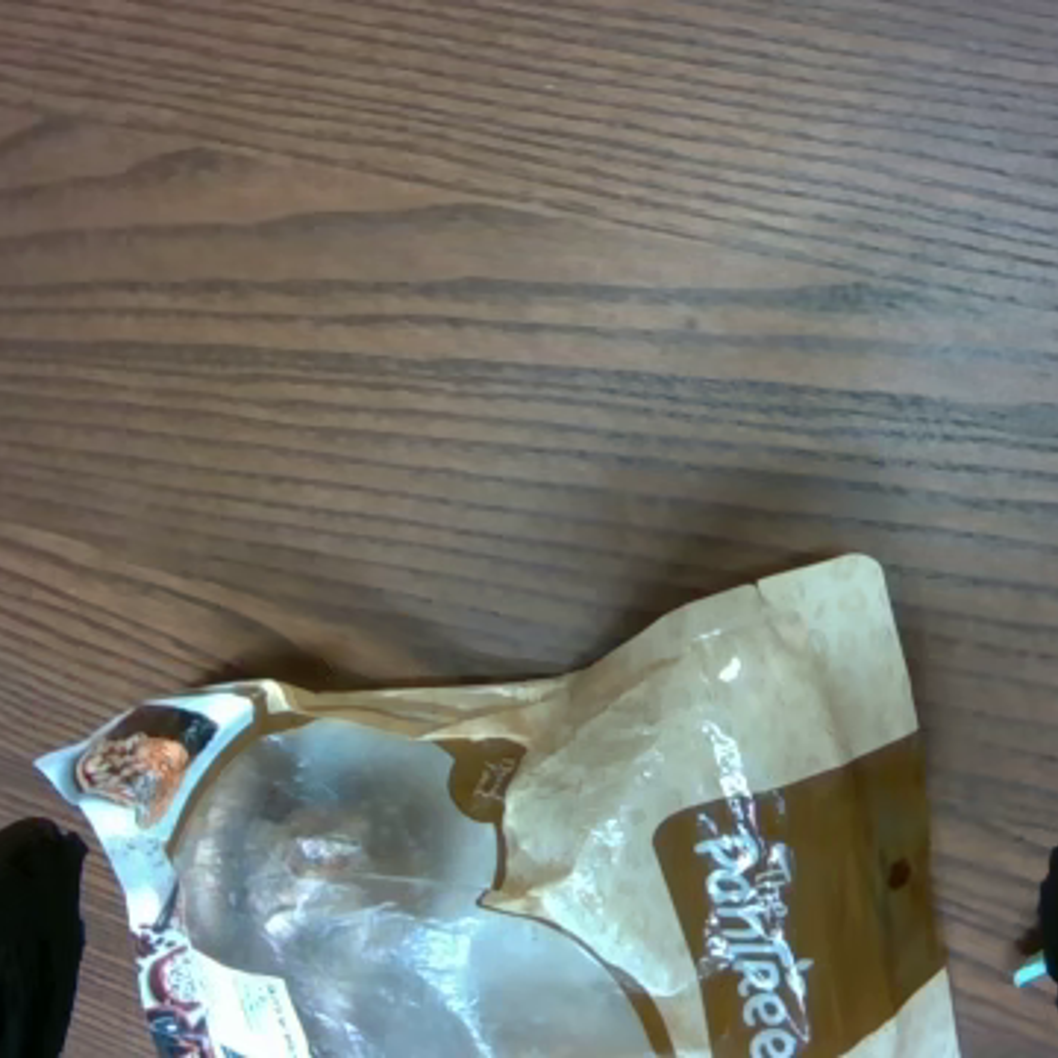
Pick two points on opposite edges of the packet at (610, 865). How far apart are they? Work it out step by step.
True size: about 20.4 cm
Edge pixels: (140, 963), (922, 801)
Size in the image = sqrt((922 - 140)^2 + (963 - 801)^2) = 799 px
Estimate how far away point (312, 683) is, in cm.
26.9
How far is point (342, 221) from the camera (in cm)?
25.4
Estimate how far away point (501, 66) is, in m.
0.241
